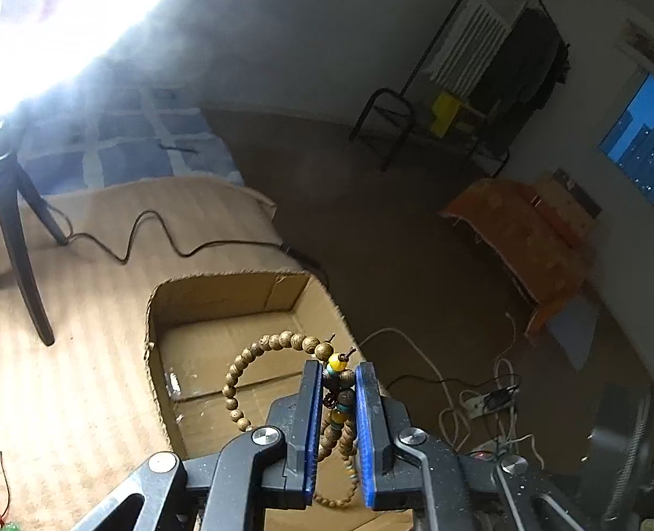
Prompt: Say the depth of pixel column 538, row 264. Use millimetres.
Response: 1241

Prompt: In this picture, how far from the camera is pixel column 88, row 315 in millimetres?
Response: 271

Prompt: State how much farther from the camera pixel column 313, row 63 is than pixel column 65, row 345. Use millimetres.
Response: 1268

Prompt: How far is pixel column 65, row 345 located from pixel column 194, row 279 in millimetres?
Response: 152

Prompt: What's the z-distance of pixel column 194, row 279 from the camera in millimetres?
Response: 279

